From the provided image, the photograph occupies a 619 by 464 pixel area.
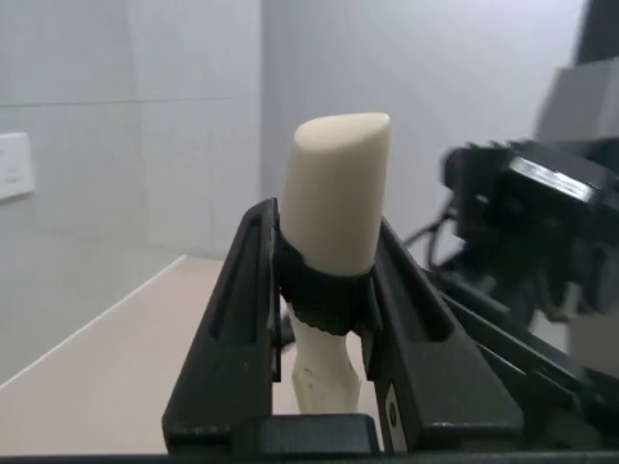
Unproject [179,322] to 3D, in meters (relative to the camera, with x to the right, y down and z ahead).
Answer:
(-0.269, 0.187, 0.853)

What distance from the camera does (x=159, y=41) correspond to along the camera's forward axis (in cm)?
87.9

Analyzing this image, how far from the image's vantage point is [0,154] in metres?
0.552

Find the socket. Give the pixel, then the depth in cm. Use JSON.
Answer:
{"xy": [0, 168], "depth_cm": 55.4}

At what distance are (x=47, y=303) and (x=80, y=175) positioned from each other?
225 mm

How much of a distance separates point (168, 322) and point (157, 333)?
4.5cm

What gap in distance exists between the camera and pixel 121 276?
88.3 cm

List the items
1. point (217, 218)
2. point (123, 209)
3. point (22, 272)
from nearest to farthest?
1. point (22, 272)
2. point (123, 209)
3. point (217, 218)

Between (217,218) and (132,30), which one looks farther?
(217,218)

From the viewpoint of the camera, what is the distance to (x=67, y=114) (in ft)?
2.189

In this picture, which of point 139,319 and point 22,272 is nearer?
point 22,272

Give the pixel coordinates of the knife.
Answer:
(337, 193)

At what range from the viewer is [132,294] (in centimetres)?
93.0

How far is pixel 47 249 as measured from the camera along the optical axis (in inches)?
26.04

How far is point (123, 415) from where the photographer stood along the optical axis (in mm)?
579

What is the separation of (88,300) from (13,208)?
26.2 centimetres

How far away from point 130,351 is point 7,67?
1.594 ft

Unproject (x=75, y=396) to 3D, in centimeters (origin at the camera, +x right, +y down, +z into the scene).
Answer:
(-35.1, 24.6, 60.4)

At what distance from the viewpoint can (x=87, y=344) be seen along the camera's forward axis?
2.420 ft
